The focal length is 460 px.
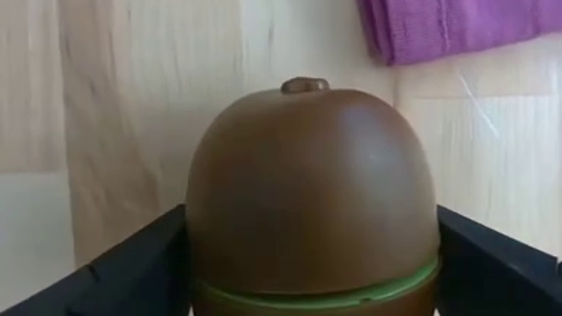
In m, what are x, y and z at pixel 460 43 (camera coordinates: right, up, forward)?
(0.049, 0.031, 0.124)

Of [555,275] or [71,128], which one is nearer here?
[555,275]

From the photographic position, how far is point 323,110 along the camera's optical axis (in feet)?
0.271

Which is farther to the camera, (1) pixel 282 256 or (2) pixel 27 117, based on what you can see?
(2) pixel 27 117

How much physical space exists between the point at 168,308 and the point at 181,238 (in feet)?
0.043

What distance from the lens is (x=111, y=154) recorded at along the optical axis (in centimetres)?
11.4

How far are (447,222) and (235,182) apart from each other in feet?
0.147

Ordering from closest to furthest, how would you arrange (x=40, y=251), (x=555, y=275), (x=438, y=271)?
(x=555, y=275) → (x=438, y=271) → (x=40, y=251)

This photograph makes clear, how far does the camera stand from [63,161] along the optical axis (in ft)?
0.369

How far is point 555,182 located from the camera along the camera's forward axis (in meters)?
0.130

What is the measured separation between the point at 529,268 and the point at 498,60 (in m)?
0.071

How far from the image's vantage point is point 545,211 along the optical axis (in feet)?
0.428

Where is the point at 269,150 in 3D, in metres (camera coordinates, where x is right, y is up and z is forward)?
(-0.002, 0.001, 0.080)

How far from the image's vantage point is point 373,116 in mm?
85

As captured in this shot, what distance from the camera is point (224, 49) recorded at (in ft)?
0.380

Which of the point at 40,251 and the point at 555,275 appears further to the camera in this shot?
the point at 40,251

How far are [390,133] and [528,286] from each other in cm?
3.4

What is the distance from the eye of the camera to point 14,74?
0.110 metres

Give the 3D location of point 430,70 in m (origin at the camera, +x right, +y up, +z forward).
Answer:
(0.040, 0.024, 0.124)

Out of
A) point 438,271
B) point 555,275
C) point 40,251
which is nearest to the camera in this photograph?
point 555,275

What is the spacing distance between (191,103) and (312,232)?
0.054 m

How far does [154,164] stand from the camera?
11.5 centimetres

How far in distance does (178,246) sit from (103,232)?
0.038 meters
